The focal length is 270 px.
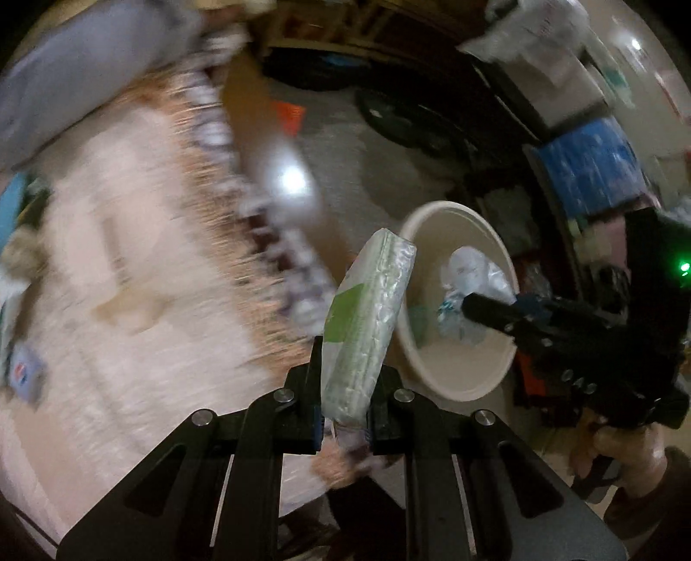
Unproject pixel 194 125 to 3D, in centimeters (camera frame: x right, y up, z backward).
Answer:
(-13.7, 14.6, -19.0)

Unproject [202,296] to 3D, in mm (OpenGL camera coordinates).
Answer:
(-105, -11, -182)

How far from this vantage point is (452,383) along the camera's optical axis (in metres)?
0.304

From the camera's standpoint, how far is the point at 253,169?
0.747 ft

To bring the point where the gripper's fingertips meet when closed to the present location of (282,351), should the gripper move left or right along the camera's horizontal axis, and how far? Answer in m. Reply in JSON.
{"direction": "left", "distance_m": 0.044}

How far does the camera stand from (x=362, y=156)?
90.2 cm

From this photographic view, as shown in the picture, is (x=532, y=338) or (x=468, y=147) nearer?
(x=532, y=338)

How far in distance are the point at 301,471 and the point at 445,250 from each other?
1.332ft

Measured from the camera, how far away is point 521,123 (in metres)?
0.680

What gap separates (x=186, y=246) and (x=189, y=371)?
0.097 meters

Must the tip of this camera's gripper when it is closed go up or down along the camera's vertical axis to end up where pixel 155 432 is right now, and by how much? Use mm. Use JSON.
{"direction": "down", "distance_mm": 79}

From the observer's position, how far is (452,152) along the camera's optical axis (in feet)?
3.780

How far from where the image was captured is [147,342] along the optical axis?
15.8 cm

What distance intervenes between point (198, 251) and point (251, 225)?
0.049 meters

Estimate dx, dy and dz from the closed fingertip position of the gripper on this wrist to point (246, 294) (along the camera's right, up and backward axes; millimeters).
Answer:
(-72, 25, -63)

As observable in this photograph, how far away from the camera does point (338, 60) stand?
0.749m

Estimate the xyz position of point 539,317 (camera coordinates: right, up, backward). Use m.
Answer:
(0.119, -0.022, -0.128)

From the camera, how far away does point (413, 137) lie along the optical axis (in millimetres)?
1005

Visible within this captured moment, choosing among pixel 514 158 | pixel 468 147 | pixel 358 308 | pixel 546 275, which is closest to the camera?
pixel 358 308

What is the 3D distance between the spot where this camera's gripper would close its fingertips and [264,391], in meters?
0.094

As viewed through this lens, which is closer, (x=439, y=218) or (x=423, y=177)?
(x=439, y=218)

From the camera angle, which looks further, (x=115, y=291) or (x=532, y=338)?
(x=115, y=291)

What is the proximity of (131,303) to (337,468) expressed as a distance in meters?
0.224

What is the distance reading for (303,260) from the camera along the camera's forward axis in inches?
8.38

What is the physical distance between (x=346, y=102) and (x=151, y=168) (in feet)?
3.361

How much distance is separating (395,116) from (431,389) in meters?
1.112

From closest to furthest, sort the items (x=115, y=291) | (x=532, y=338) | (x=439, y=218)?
1. (x=532, y=338)
2. (x=115, y=291)
3. (x=439, y=218)
